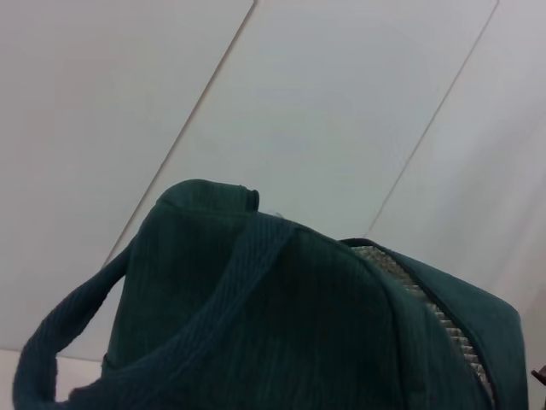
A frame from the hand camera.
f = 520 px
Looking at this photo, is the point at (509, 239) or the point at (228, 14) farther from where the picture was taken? The point at (509, 239)
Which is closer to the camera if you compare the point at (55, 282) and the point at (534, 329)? The point at (55, 282)
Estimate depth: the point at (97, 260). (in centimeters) 44.6 cm
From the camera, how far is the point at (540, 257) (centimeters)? 127.8 cm
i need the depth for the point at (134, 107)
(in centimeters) 41.3 cm
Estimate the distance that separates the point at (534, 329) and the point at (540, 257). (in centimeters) 27.2 cm
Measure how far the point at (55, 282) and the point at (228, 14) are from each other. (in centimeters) 26.3 cm
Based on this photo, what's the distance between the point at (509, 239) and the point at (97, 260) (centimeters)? 91.1 cm
